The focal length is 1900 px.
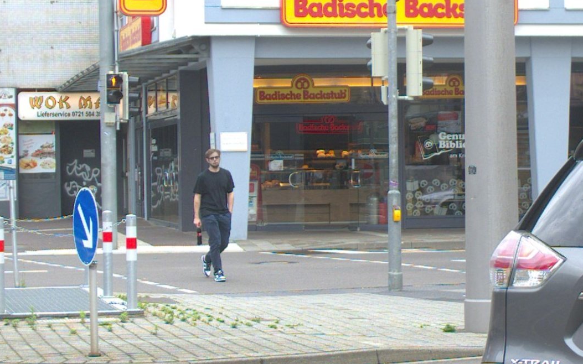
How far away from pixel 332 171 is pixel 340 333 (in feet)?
96.1

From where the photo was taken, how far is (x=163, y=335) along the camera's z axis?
53.8ft

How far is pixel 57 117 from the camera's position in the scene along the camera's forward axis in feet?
160

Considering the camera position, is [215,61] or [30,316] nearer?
[30,316]

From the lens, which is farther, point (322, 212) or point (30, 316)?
point (322, 212)

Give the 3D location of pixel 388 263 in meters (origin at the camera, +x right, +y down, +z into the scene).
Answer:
(1.44, 1.20, 28.10)

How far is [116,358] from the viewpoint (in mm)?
14396

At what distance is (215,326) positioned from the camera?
56.6 ft

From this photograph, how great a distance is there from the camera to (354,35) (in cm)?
3531

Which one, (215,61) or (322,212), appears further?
(322,212)

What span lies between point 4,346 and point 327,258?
14820 mm

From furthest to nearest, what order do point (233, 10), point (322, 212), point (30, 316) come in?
point (322, 212)
point (233, 10)
point (30, 316)

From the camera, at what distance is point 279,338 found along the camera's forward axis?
1592 centimetres

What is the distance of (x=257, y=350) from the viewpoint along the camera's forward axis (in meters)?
14.8

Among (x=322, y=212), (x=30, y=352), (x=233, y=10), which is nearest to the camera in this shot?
(x=30, y=352)

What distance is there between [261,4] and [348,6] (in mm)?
1605

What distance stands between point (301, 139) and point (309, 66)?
6777 mm

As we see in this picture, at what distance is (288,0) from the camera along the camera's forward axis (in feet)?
114

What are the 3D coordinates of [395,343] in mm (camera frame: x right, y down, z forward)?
(861, 1327, 15672)

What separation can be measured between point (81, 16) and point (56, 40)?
2.85 ft

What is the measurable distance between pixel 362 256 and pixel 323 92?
909 cm

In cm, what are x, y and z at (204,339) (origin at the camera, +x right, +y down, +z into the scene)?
(-74, 133, 1608)

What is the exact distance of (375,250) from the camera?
32.4m
